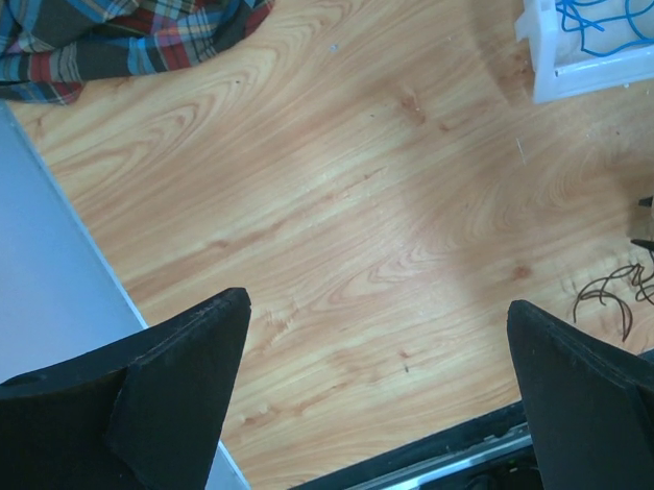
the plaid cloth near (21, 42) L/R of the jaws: left
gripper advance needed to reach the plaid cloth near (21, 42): 11 inches
